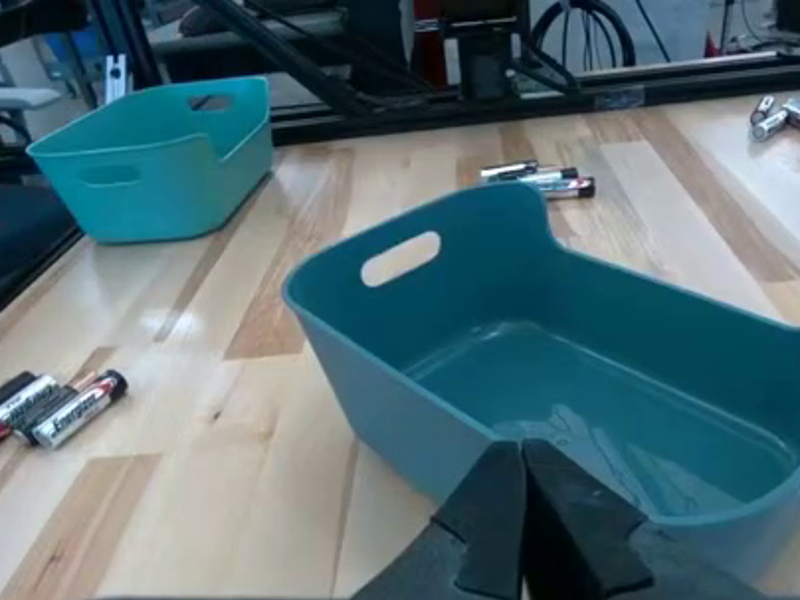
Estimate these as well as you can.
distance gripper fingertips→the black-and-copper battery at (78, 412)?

around 29.3 centimetres

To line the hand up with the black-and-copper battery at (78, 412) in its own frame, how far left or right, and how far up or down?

20.0 centimetres to the left / 8.2 centimetres down

